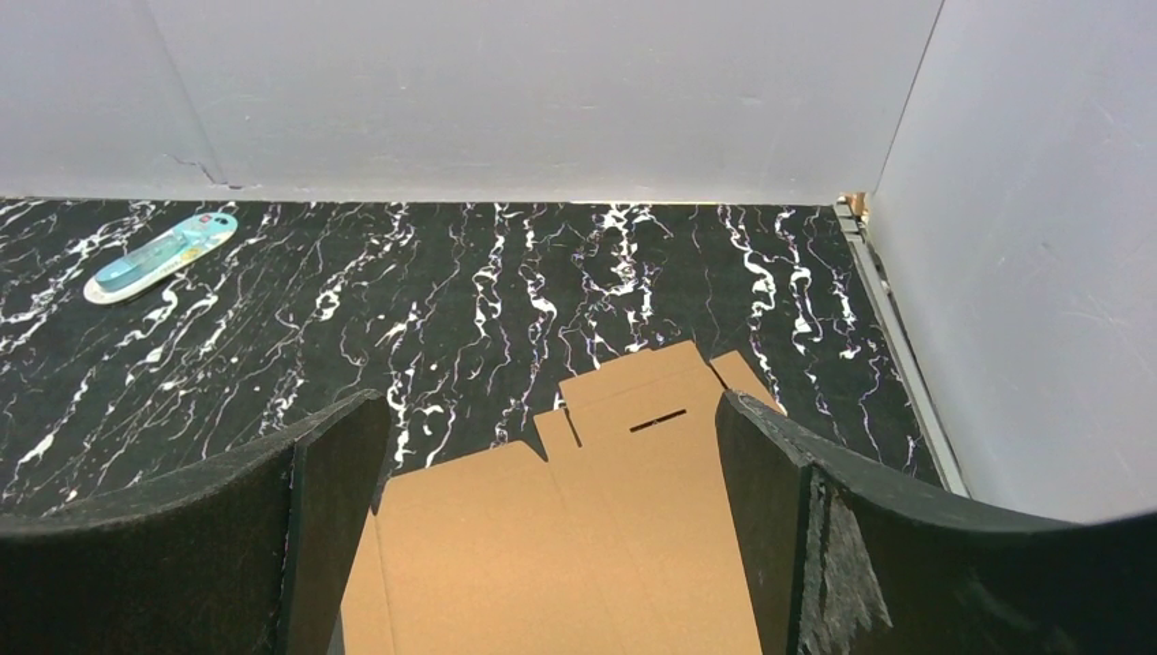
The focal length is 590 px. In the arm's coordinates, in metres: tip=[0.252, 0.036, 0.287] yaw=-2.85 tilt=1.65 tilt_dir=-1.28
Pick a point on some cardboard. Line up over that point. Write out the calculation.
Cardboard: at (564, 553)
Spot straight below the gripper: below the picture
Error right in the picture: about -0.015 m
Error up in the picture: about 0.086 m
Picture right, in the arm's axes = (cos(yaw), sin(yaw)) = (cos(-2.85), sin(-2.85)) = (-0.958, -0.287)
Picture up, in the arm's axes = (-sin(yaw), cos(yaw)) = (0.287, -0.958)
Move = error right * picture right + error up * picture up = -0.015 * (-0.958, -0.287) + 0.086 * (0.287, -0.958) = (0.039, -0.078) m
New position = tip + move = (0.252, 0.036) + (0.039, -0.078) = (0.291, -0.042) m
Length of the move = sqrt(0.039^2 + (-0.078)^2) = 0.087 m
Lined up to begin with (within 0.02 m)? 0.087 >= 0.02, so no
